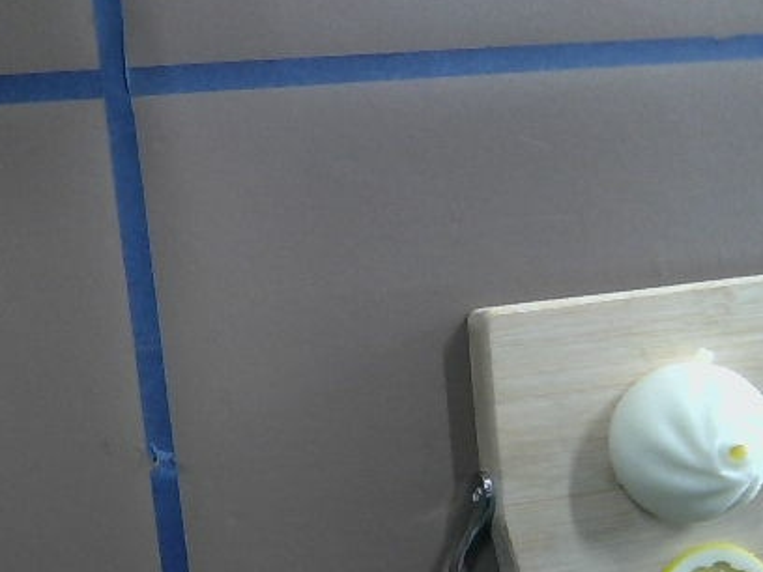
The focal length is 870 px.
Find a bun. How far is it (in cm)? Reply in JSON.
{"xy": [691, 438], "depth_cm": 29.8}
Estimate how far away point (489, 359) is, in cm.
32.0
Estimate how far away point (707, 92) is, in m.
0.342
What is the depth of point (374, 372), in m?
0.327
